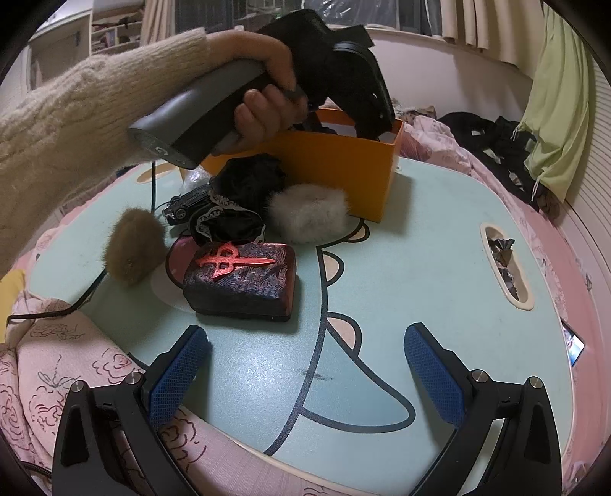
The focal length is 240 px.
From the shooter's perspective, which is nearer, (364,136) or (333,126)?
(364,136)

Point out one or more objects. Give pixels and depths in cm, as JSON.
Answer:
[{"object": "dark case", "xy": [241, 282], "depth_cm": 10.9}]

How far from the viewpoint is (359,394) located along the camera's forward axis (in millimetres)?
91

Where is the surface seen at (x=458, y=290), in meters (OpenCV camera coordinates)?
(0.100, 0.020, 0.129)

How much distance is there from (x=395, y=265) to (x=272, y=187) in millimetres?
99

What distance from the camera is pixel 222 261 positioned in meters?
0.116

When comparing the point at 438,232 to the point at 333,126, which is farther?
the point at 333,126

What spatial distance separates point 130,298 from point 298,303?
11.8 cm

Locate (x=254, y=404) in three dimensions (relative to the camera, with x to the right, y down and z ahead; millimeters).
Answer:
(-22, 64, 88)

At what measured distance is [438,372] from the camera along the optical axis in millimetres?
71

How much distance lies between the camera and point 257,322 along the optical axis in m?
0.119

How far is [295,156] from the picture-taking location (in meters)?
0.161

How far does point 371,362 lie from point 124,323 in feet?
0.488

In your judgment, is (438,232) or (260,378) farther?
(438,232)

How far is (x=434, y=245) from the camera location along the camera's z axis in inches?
6.32

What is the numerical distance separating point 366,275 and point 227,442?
11.9 cm

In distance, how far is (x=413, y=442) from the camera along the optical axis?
0.233 feet

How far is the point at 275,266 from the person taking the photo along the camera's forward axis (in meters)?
0.115
